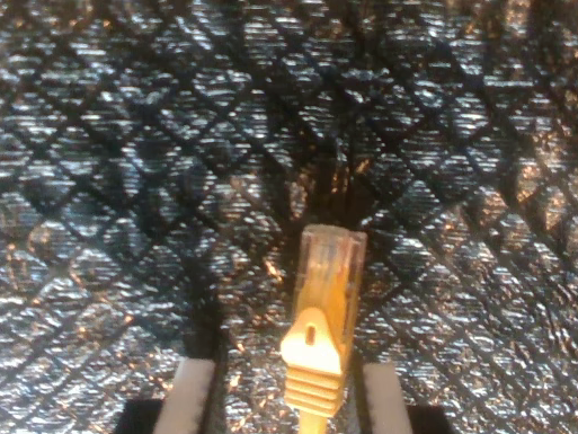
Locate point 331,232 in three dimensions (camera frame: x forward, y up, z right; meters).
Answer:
(0.126, -0.003, 0.008)

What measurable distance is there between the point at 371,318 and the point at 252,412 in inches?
1.37

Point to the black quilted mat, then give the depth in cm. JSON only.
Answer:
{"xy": [59, 129], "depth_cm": 11.6}

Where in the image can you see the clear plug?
[331,258]

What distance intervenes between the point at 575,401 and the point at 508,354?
0.076 feet

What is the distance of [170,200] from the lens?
0.125m

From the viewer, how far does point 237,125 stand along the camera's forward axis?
11.9 cm

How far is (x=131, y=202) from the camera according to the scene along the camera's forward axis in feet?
0.408

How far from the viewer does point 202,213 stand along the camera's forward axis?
127 millimetres

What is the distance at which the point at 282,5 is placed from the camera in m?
0.109

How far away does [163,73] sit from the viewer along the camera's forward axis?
0.113m

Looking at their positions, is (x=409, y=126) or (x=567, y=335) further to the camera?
(x=567, y=335)

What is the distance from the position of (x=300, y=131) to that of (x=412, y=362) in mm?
60

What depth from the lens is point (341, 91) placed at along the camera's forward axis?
0.117 m

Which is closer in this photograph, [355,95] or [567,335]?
[355,95]

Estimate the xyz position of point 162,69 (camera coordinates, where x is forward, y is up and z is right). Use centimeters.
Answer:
(11.2, 2.4, -2.1)

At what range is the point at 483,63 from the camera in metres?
0.116

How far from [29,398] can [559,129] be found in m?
0.117
